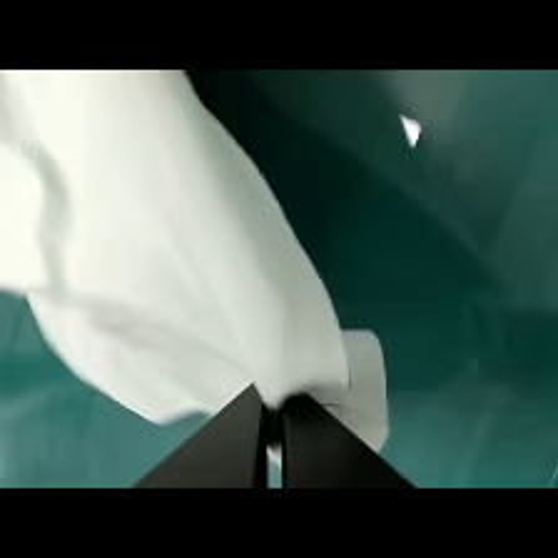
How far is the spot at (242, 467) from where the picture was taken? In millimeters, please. Around 112 mm.
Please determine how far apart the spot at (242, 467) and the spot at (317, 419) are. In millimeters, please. Around 28 mm.
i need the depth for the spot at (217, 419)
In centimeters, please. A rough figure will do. Around 14 cm.
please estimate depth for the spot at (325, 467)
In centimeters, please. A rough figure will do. Around 11 cm.
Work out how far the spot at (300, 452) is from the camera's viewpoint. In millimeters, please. Around 120 mm.
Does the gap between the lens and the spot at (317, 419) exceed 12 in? No.
